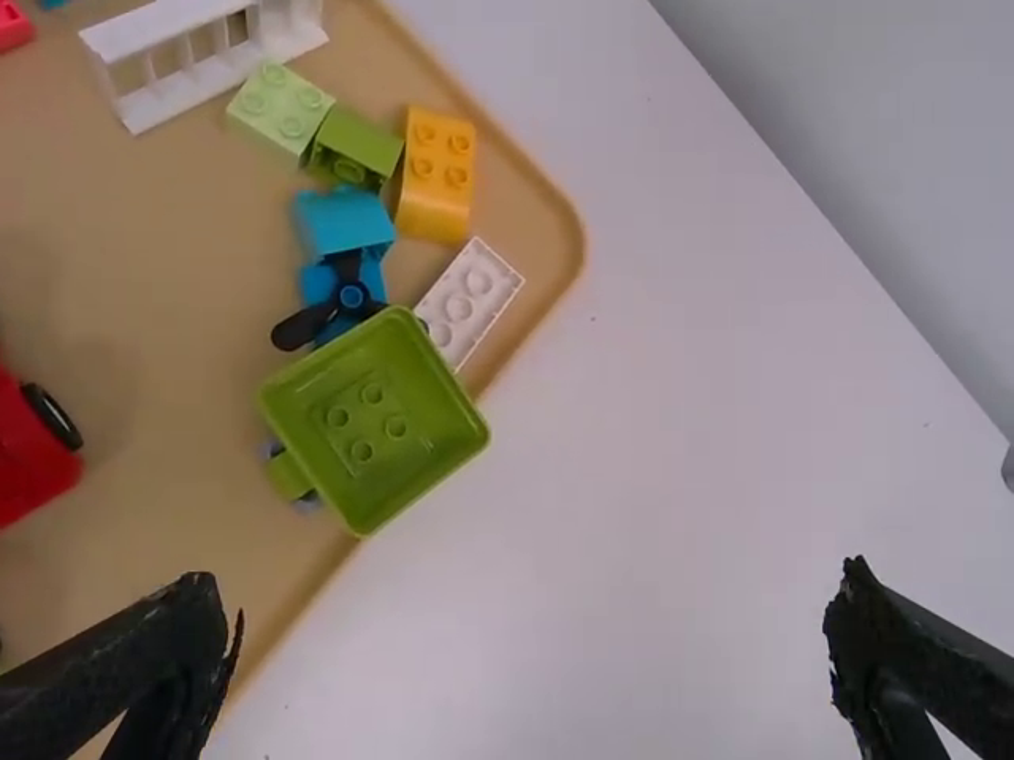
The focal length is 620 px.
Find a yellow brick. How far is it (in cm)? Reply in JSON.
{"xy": [436, 173], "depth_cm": 27.6}
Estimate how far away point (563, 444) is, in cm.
30.5
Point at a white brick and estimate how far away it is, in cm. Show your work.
Location: (471, 303)
Endpoints: (437, 279), (494, 325)
Span in pixels = √((494 − 437)² + (325 − 279)²) = 73 px
Physical span ≈ 3.4 cm
Distance = focal length × physical span ÷ span in pixels = 620 × 3.4 ÷ 73 = 28.9 cm
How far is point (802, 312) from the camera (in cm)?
38.7
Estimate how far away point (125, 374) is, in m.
0.233
